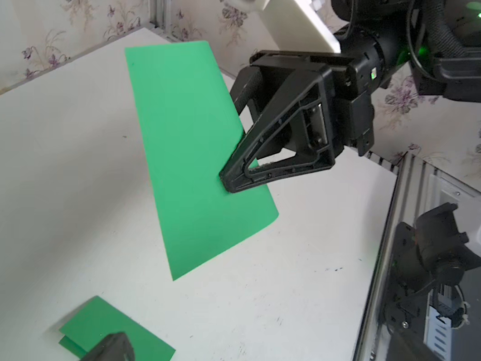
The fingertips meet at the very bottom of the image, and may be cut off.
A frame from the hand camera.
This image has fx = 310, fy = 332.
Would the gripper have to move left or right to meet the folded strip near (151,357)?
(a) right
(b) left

b

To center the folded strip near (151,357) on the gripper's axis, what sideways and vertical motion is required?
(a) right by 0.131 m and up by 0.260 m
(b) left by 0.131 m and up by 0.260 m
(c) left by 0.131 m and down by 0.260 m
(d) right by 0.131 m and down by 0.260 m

c

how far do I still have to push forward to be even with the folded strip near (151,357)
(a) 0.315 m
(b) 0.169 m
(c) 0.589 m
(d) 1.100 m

b

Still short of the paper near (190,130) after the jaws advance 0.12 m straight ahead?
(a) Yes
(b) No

b

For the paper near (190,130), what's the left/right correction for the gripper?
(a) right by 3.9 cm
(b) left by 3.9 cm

b

